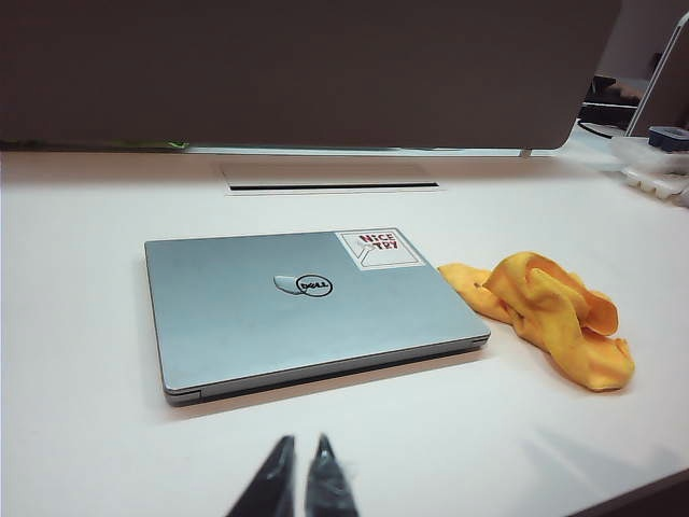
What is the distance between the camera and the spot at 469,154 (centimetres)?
~106.2 centimetres.
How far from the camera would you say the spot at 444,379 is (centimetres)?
~47.3 centimetres.
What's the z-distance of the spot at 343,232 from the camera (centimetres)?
~64.2 centimetres.
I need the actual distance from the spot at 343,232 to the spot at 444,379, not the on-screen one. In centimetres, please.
~24.9 centimetres.
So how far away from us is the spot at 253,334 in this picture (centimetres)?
~45.0 centimetres.
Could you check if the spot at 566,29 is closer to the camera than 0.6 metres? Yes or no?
No.
